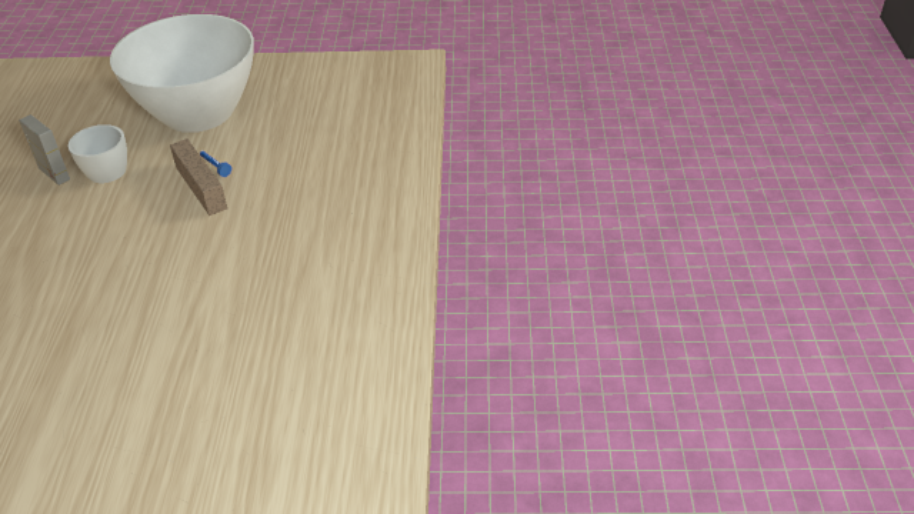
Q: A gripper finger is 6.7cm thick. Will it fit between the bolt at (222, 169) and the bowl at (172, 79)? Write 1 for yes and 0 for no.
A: 0
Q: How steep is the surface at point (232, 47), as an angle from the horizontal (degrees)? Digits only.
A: 68
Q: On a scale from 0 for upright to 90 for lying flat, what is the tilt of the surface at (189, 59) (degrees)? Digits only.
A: 27
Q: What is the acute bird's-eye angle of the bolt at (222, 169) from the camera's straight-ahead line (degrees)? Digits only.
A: 43
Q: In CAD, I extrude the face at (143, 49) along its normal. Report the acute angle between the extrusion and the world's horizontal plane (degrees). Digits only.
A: 18
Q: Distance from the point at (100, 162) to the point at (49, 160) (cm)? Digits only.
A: 5.1
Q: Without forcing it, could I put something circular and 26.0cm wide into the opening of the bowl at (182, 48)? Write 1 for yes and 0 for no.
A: 0
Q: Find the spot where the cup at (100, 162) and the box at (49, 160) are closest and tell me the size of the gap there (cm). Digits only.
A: 0.9
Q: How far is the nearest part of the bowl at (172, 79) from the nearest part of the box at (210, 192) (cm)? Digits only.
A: 3.2
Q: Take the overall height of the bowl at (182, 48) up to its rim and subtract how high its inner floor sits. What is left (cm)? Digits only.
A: 6.9
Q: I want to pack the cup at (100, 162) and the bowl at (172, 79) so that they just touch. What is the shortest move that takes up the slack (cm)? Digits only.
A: 3.5
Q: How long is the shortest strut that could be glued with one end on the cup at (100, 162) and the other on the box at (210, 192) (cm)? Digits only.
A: 4.3
